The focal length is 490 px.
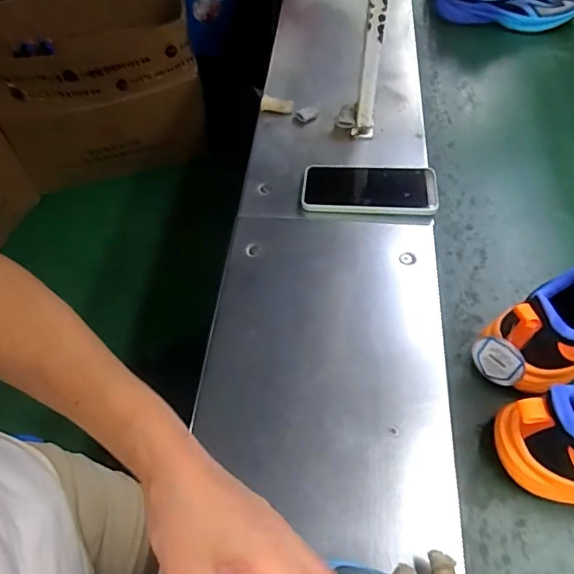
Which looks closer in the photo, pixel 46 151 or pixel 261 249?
pixel 261 249

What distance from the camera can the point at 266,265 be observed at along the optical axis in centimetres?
57.7

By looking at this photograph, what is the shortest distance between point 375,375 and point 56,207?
4.250 ft

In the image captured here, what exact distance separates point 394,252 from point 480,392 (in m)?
0.172

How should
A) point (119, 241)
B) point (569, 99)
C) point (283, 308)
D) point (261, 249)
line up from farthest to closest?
point (119, 241) > point (569, 99) > point (261, 249) > point (283, 308)

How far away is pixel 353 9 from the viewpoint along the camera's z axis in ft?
2.779

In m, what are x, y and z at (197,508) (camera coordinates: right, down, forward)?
(-0.048, 0.117, 0.262)

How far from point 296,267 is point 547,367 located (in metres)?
0.262

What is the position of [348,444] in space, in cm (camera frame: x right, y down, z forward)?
(5.4, 14.0, 45.1)

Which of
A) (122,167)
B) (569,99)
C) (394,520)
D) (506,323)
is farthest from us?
(122,167)

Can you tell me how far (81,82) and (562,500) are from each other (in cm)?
141.1

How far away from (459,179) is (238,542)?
55.4cm

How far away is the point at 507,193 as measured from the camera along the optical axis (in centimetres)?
65.1

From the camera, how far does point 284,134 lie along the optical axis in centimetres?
70.5

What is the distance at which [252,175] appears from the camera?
677 mm

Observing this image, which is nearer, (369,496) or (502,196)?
(369,496)

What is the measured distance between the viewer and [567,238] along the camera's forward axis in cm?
60.4

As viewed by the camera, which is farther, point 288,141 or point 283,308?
point 288,141

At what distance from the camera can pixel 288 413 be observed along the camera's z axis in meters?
0.473

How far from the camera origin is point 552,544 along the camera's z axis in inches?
16.87

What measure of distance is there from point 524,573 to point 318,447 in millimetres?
184

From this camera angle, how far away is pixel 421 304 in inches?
21.51

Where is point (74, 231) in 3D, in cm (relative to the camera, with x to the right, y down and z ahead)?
(-61.2, -15.9, 136.4)
